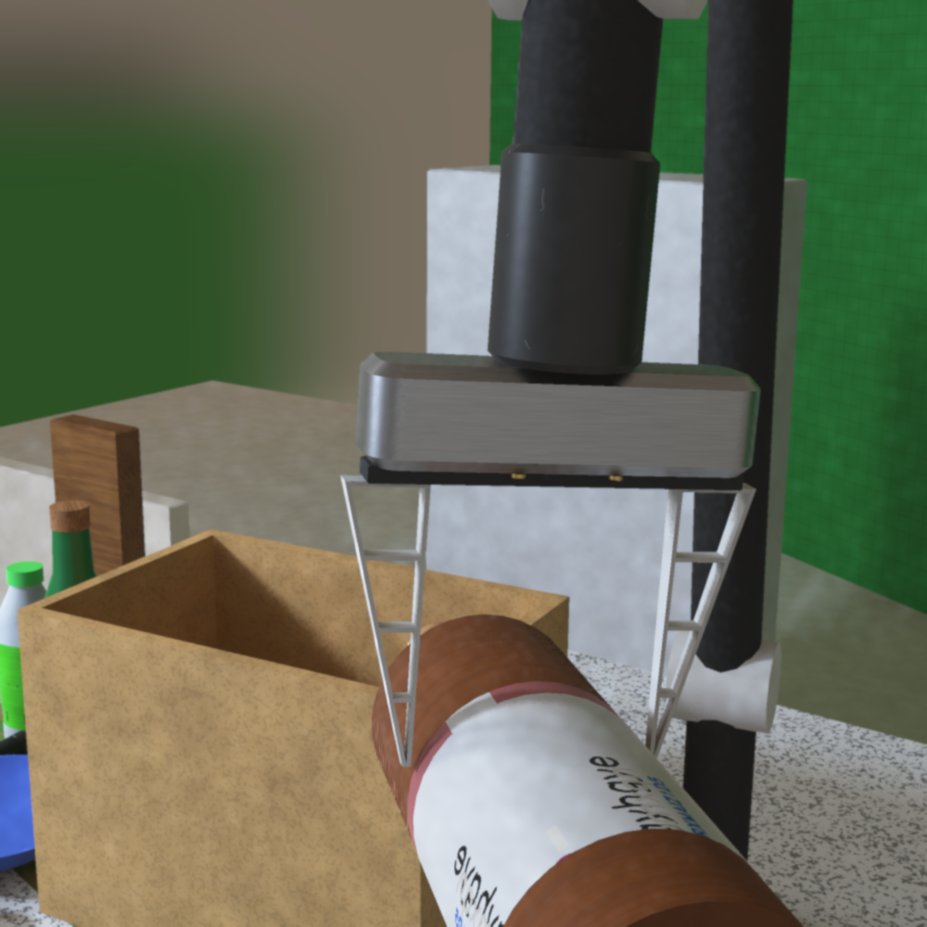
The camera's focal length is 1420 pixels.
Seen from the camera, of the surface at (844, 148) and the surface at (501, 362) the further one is the surface at (844, 148).
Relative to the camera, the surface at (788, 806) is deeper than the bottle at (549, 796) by 706mm.
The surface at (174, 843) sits 892mm from the camera.
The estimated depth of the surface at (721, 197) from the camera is 784mm.
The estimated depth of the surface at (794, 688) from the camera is 3653mm.
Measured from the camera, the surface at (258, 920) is 872mm away.
